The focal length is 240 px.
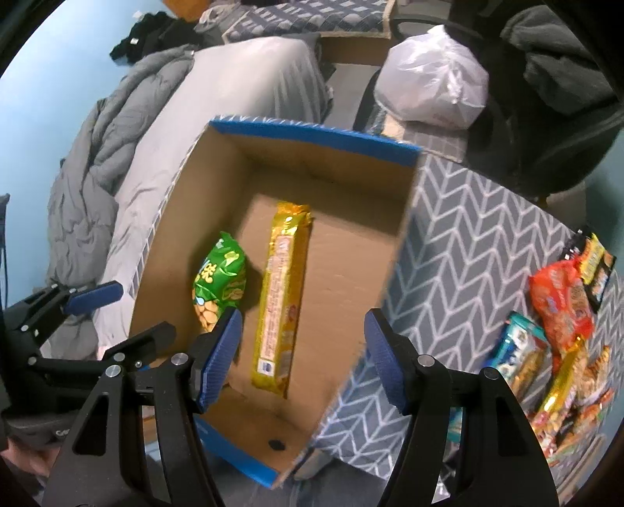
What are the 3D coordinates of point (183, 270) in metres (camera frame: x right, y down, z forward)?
(-0.145, 0.022, 0.272)

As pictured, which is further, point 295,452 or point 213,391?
point 295,452

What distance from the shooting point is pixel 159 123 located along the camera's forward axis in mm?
901

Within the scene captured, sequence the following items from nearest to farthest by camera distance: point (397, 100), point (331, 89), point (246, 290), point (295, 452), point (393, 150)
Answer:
point (393, 150) < point (295, 452) < point (246, 290) < point (397, 100) < point (331, 89)

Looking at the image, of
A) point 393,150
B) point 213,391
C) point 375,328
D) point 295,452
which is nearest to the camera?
point 213,391

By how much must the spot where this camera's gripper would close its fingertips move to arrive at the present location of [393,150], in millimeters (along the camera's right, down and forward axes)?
(66, -112, 28)

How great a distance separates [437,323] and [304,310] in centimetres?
14.7

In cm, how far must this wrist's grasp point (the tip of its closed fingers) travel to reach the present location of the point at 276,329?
12.2

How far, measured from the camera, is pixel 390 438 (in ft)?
0.660

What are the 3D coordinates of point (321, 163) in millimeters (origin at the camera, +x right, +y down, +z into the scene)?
(20, -91, 234)

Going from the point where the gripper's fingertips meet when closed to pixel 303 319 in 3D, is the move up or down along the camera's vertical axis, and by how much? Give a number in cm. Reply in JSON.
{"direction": "down", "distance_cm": 3.8}

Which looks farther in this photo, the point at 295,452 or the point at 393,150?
the point at 295,452

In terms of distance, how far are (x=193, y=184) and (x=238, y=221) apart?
0.286 ft

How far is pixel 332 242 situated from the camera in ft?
0.875

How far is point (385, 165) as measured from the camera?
0.181 meters

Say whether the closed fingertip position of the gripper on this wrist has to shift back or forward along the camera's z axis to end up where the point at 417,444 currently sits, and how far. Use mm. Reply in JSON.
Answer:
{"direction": "back", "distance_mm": 87}

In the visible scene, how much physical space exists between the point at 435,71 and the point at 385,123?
0.174m

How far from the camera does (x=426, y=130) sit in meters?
0.422

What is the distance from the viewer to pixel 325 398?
23.6 cm

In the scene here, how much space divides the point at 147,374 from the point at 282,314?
17.8 cm

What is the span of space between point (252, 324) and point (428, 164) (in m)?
0.288

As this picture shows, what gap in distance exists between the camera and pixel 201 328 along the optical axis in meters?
0.304

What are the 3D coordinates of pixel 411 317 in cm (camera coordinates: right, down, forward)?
(11.3, 6.7, 22.5)

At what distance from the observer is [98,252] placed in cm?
83.9

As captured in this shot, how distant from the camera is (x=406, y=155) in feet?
0.508

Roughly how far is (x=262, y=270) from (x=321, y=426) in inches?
8.08
